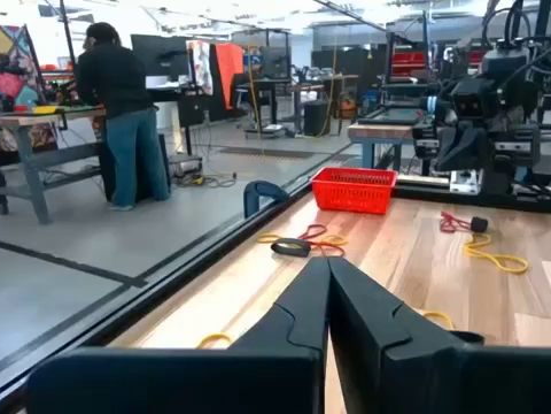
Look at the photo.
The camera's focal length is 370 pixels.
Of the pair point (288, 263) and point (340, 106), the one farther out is point (340, 106).
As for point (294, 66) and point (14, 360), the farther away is point (294, 66).
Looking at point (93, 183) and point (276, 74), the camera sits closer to point (93, 183).
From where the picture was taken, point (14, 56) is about 371 centimeters away.
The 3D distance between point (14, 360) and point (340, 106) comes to 466 centimeters.
